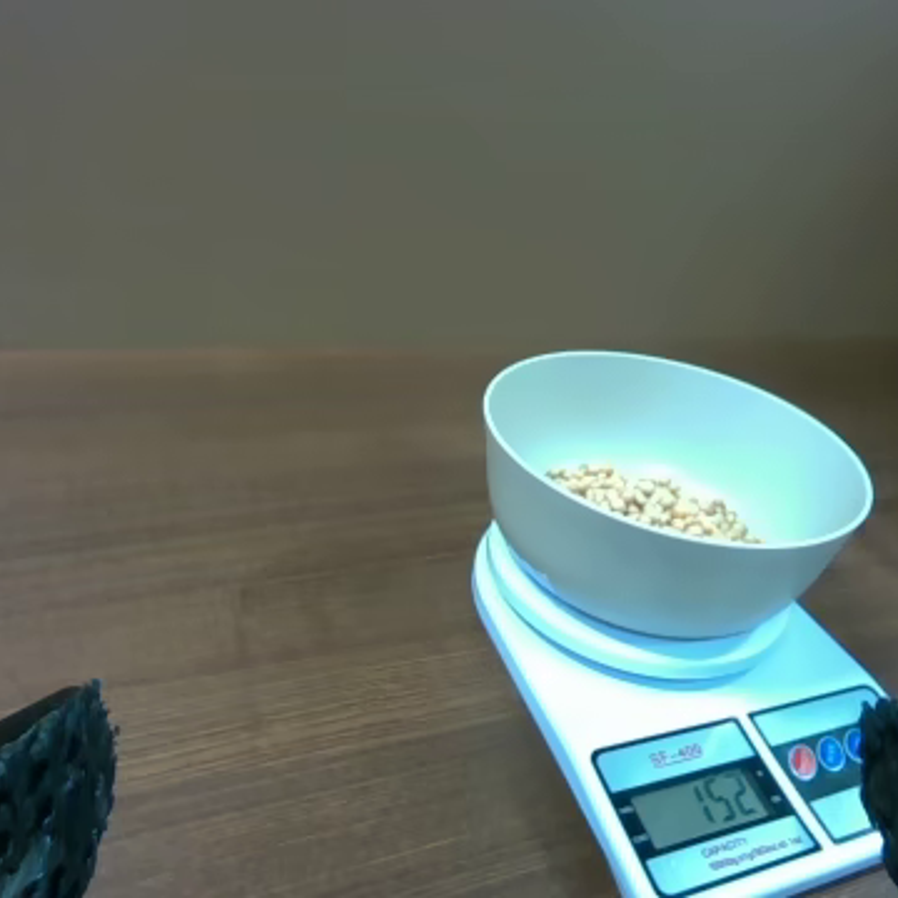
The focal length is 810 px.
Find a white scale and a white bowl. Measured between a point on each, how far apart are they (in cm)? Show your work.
White scale: at (697, 727), depth ≈ 31.1 cm
White bowl: at (642, 412), depth ≈ 42.5 cm
Gap in the image plane ≈ 12.6 cm
Depth gap = 42.5 − 31.1 = 11.4 cm
Distance = √(gap in the image plane² + depth gap²) = √(12.6² + 11.4²) = 17.0 cm
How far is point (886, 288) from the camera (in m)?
0.844
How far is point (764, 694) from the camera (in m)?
0.332
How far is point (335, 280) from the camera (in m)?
0.607
